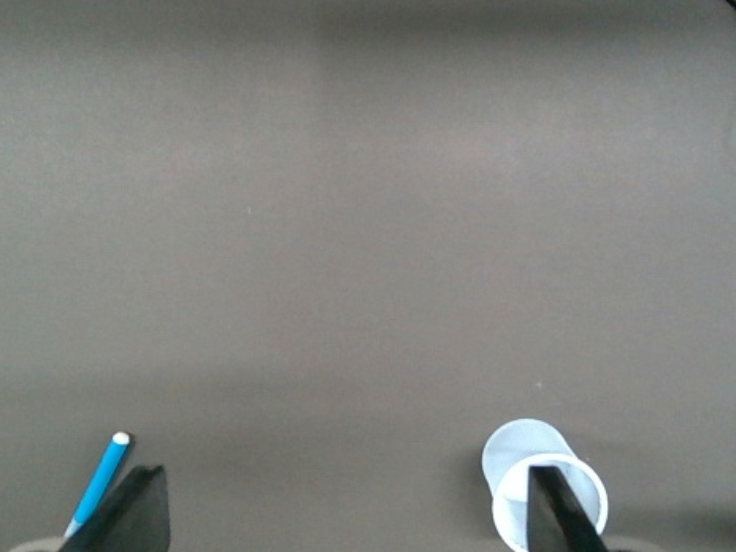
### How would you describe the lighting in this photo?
Dim and uneven

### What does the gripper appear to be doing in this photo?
Possibly picking up a cup

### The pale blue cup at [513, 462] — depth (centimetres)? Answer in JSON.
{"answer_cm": 50.9}

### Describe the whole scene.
A mostly bare, grey-brown surface is seen from above. A blue pen-like object with a white tip lies at the lower left, and a whitish cup is at the lower right. Dark gripper fingers reach in from the bottom edge, one of them overlapping the cup's opening.

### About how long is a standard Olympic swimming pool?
An Olympic swimming pool is about 50 metres long.

